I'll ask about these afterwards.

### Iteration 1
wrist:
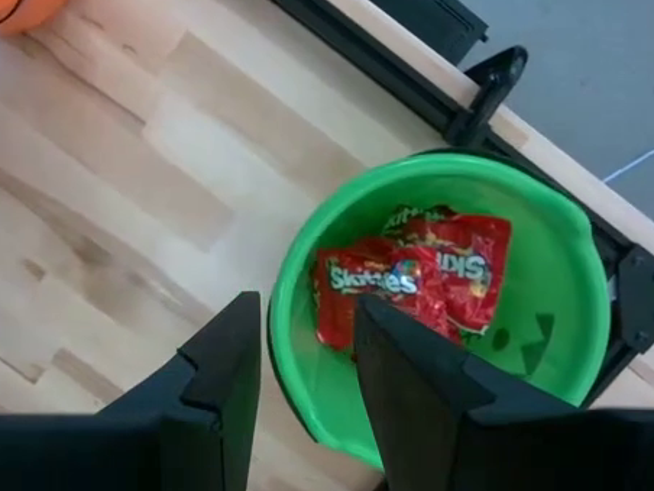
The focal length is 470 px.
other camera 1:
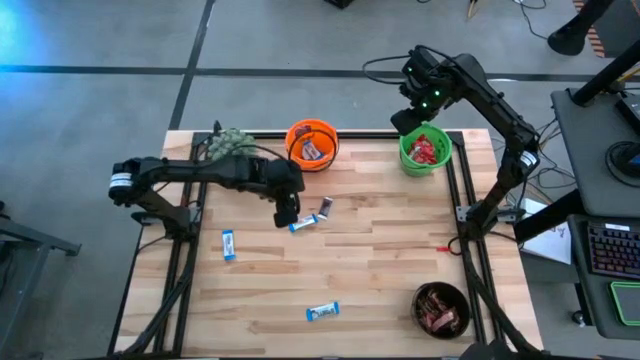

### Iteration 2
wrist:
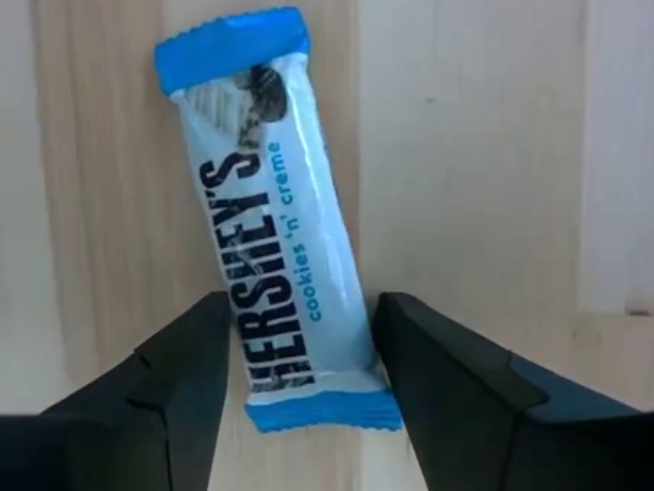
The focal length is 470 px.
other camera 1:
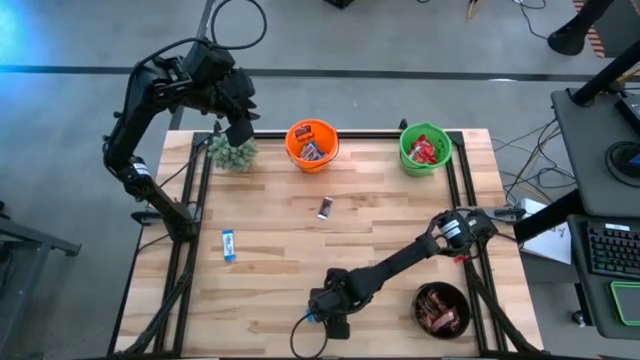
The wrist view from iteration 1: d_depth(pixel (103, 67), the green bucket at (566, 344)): 73 mm
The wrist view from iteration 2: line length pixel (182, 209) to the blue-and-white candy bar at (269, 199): 24 mm
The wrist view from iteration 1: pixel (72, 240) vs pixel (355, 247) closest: Pixel (355, 247)
